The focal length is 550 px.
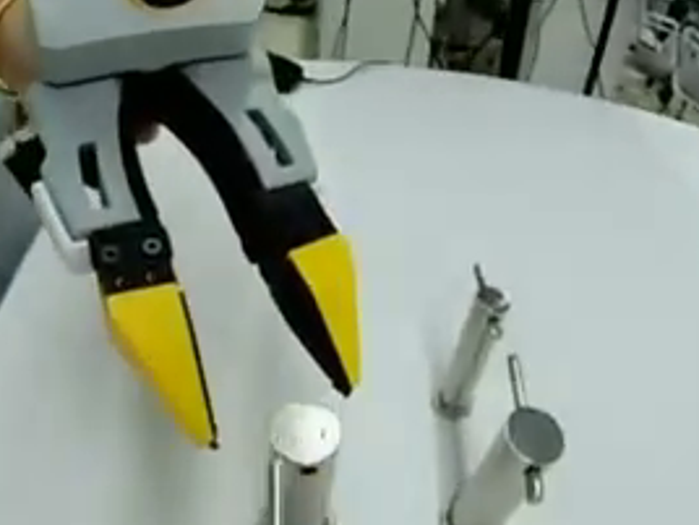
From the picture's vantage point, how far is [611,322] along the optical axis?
0.950 feet

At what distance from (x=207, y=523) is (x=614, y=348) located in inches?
8.80

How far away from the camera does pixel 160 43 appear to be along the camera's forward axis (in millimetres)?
168

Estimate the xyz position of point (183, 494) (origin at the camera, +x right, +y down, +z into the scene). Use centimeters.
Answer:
(-6.1, 8.6, 18.5)

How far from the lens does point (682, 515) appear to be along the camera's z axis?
0.653ft

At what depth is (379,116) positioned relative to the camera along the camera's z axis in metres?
0.453

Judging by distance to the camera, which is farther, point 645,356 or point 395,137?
point 395,137

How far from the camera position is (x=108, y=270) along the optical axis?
0.144 metres

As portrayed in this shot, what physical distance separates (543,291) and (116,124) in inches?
9.33

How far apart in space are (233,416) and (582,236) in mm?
261

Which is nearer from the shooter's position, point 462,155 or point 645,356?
point 645,356

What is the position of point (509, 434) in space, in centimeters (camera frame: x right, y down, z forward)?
(4.7, 4.7, 14.8)

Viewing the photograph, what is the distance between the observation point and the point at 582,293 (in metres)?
0.306

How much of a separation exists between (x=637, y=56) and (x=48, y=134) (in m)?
2.641

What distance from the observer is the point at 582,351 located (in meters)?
0.269

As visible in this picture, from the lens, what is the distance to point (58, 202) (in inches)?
5.84

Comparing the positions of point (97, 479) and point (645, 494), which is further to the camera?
point (645, 494)

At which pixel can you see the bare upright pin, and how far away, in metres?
[303,471], 0.135 metres
